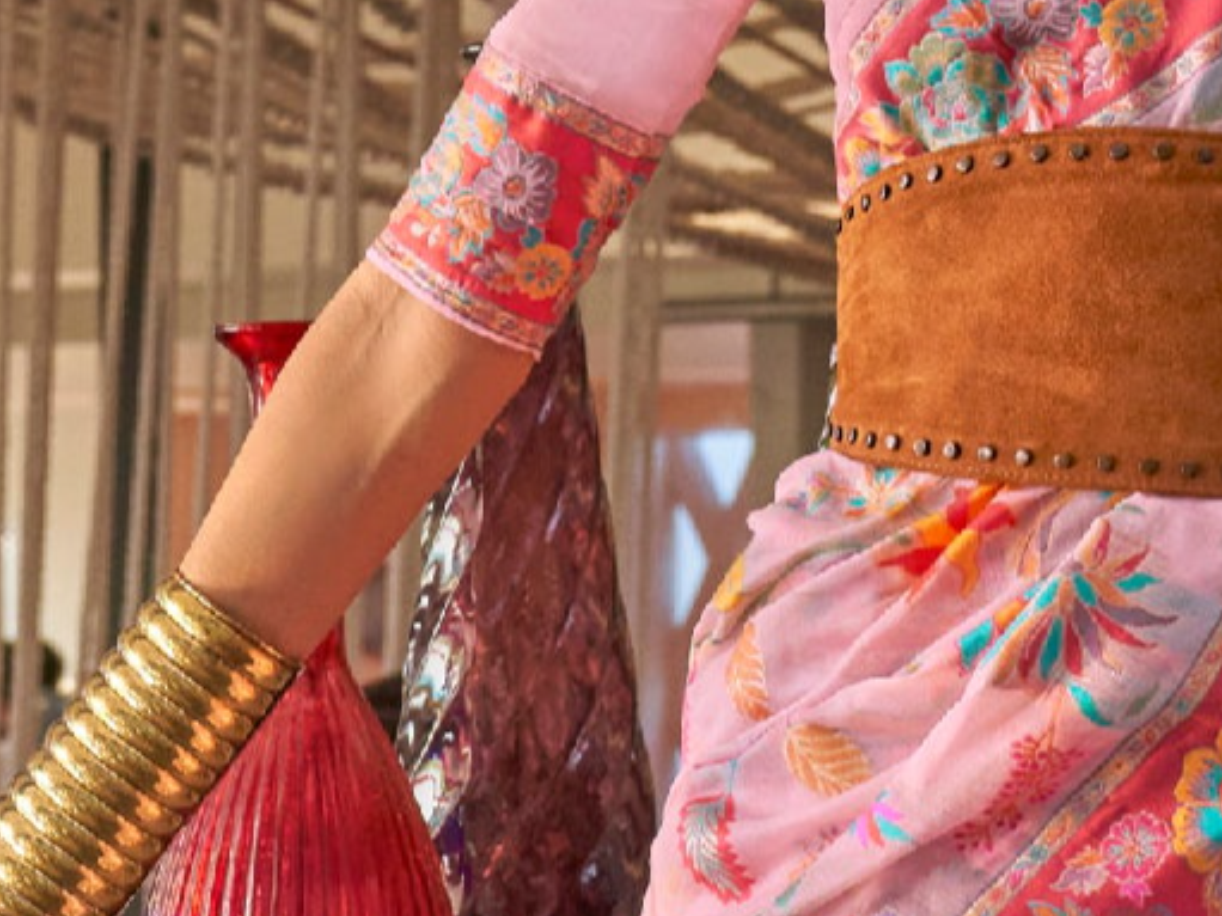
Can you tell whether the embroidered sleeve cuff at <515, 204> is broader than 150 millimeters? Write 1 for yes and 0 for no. 0
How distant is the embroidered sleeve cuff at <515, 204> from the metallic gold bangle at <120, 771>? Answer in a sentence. Going straight from the metallic gold bangle at <120, 771> to the embroidered sleeve cuff at <515, 204> covers 28 centimeters.
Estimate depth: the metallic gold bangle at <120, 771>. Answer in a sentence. The depth of the metallic gold bangle at <120, 771> is 258 centimeters.
